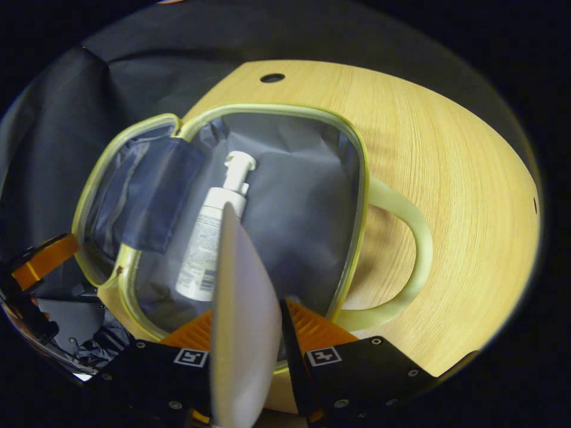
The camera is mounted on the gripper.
(1) Can you tell me whether the point at (300,282) or the open suitcase at (288,178) is closer to the camera?
Solution: The point at (300,282)
(2) Can you tell me whether the point at (269,165) or the point at (379,264) is closer to the camera?
Solution: The point at (379,264)
(3) Can you tell me whether the point at (122,145) or the point at (303,333) is closer to the camera?
Solution: The point at (303,333)
(4) Can you tell me whether the point at (181,252) or the point at (313,307) is closer to the camera?
Solution: The point at (313,307)
(5) How far do you reckon the point at (303,333) is from the point at (122,145)?
Solution: 410 mm
(6) Tell me the distance between the open suitcase at (288,178) and the point at (300,282).
Solution: 130 mm
